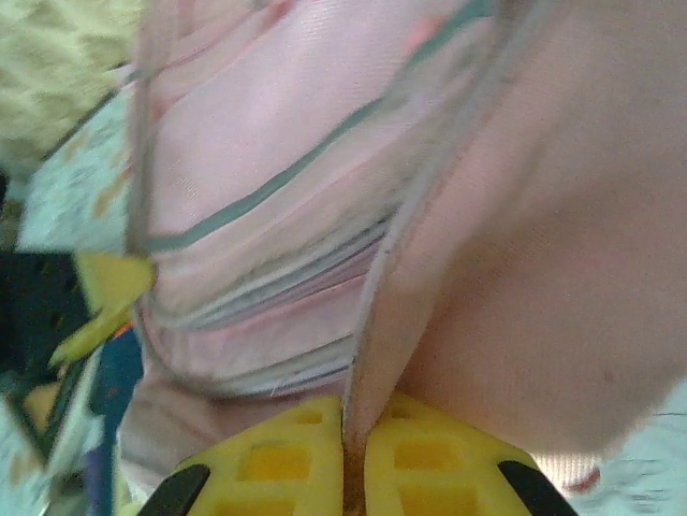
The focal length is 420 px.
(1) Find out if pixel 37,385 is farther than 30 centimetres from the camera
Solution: nope
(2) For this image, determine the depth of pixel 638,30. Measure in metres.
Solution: It's roughly 0.127 metres from the lens.
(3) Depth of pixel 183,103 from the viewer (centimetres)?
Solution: It's about 26.7 centimetres away.
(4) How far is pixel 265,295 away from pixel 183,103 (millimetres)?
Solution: The distance is about 156 millimetres.
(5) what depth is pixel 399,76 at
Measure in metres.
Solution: It's 0.173 metres away.
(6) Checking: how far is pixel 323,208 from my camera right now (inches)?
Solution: Approximately 7.0 inches.
